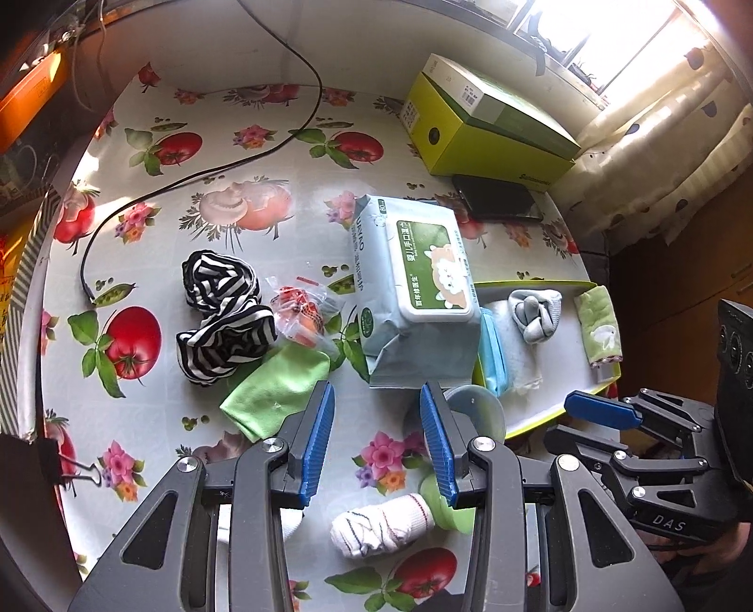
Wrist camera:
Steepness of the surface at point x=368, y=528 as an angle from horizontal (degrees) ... 33 degrees
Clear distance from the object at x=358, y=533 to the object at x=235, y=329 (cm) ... 13.3 cm
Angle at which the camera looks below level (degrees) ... 63 degrees
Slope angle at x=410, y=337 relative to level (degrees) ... 49 degrees
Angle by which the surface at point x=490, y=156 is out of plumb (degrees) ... 1 degree
